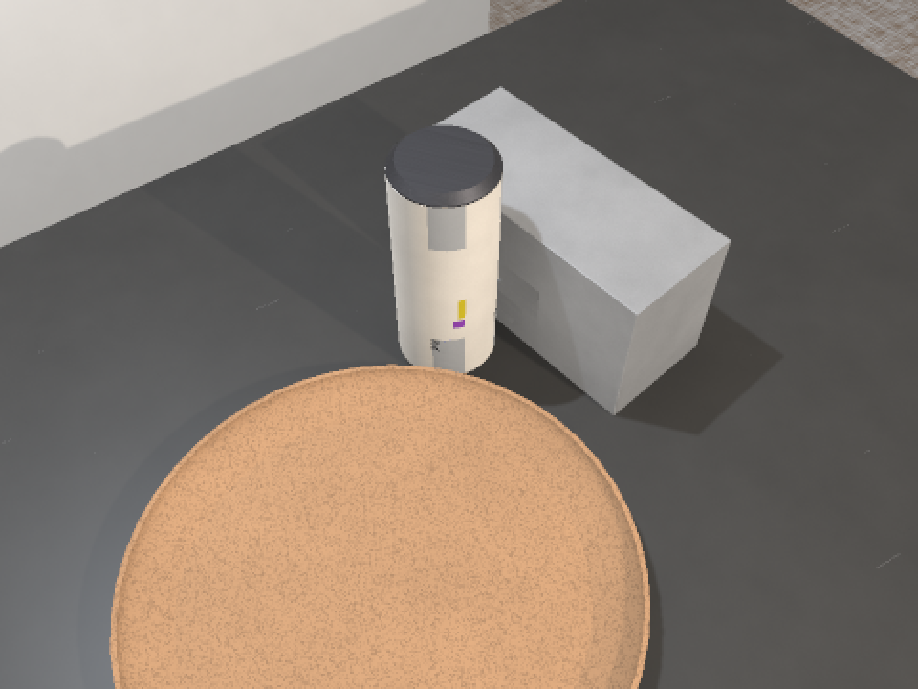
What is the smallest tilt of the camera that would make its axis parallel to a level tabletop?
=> 52 degrees
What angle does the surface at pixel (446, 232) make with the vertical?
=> 0 degrees
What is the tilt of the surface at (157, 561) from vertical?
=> 65 degrees
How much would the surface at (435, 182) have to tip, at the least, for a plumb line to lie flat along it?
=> 89 degrees
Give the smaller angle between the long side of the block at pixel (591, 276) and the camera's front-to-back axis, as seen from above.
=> 42 degrees
